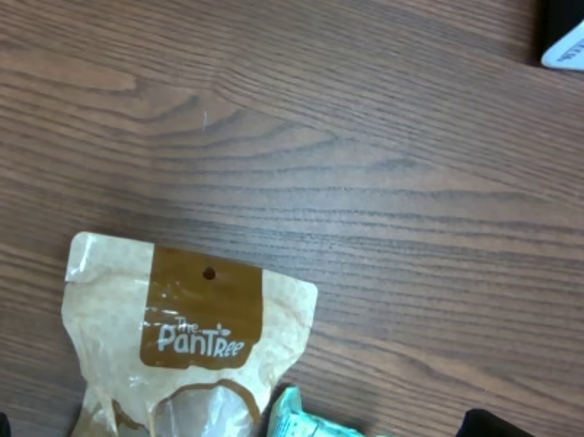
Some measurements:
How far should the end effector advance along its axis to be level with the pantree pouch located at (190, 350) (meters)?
0.134 m

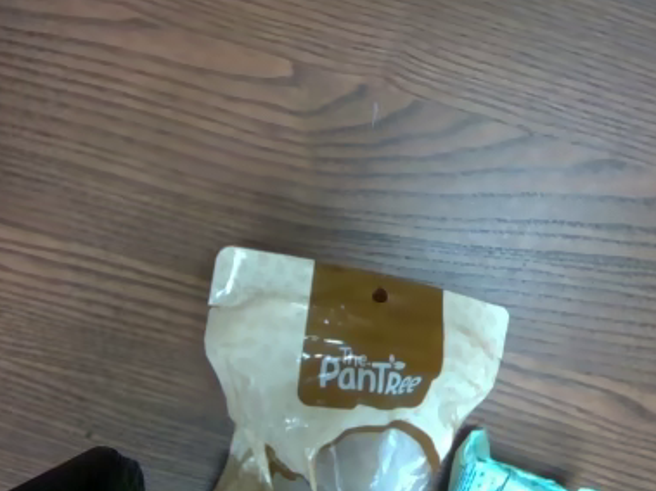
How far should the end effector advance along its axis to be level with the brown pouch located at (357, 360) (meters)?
0.141 m

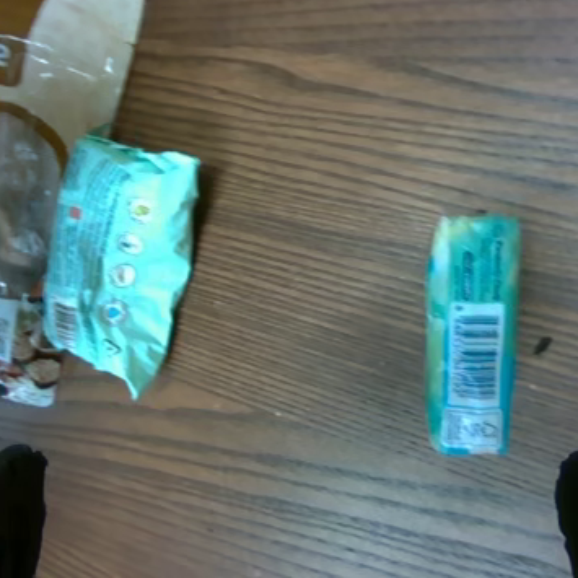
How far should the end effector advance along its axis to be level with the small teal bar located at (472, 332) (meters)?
0.068 m

